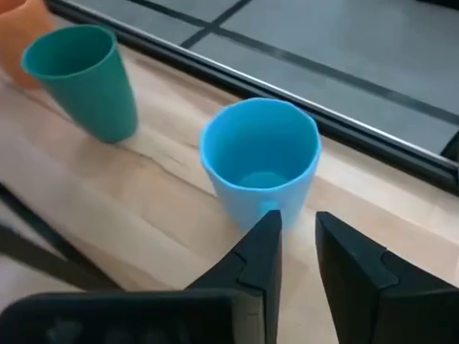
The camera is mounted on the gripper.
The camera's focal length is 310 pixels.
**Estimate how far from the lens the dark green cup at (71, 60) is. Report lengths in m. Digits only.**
0.31

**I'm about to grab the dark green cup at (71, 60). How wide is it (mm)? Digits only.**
74

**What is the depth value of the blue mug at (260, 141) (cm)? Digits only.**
28

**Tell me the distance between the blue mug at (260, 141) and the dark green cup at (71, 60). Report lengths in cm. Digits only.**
21

